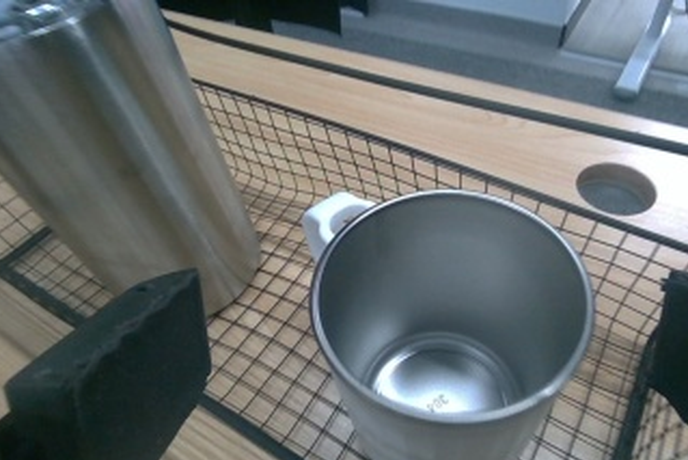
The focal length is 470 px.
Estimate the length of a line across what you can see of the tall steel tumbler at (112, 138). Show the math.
True size ≈ 7.9 cm
Edges: (12, 183), (195, 102)
Size in the image = √((195 − 12)² + (183 − 102)²) = 200 px
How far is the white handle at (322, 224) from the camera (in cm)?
19.5
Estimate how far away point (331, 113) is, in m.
0.385
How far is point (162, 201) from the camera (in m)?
0.211
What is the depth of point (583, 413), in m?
0.218
